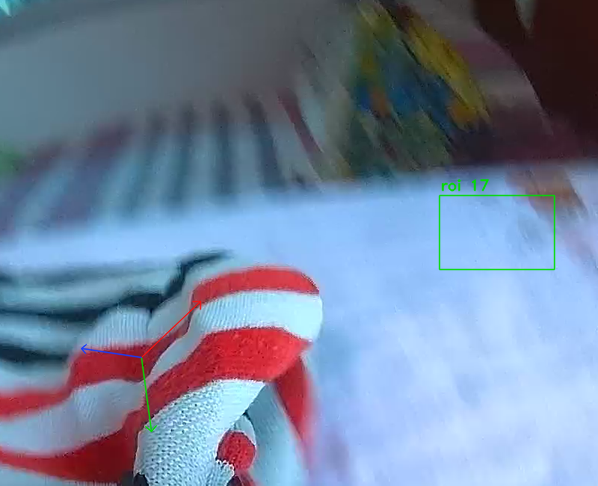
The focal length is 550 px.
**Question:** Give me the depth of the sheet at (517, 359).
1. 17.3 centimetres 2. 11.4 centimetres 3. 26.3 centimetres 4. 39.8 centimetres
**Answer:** 3. 26.3 centimetres

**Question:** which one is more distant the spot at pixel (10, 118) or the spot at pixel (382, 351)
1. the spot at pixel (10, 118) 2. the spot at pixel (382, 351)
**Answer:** 1. the spot at pixel (10, 118)

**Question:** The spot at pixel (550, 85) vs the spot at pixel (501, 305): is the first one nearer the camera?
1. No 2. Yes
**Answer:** 1. No

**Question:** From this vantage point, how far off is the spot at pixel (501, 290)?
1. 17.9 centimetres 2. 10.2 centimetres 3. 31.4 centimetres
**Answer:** 3. 31.4 centimetres

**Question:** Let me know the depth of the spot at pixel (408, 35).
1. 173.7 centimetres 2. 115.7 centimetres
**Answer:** 2. 115.7 centimetres

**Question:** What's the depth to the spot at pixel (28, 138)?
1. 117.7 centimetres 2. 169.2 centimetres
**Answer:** 2. 169.2 centimetres

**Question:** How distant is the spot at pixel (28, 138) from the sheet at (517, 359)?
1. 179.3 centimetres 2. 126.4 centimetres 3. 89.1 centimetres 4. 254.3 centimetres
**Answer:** 1. 179.3 centimetres

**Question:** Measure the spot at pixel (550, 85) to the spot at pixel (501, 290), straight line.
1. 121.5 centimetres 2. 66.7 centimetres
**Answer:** 1. 121.5 centimetres

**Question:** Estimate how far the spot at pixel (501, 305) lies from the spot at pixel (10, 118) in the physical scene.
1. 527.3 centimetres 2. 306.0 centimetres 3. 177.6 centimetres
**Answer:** 3. 177.6 centimetres

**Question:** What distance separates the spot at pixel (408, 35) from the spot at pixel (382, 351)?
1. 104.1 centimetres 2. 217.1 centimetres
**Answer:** 1. 104.1 centimetres

